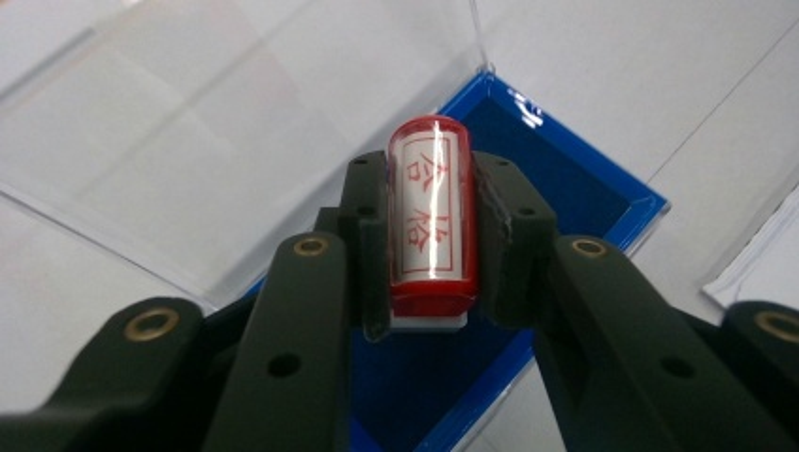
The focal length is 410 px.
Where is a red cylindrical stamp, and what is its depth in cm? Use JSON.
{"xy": [430, 177], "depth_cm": 10.3}
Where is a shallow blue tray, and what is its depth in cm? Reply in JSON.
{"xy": [430, 379], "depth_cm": 12.9}
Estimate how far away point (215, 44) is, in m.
0.19
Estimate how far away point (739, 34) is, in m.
0.17
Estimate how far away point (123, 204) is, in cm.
17.3
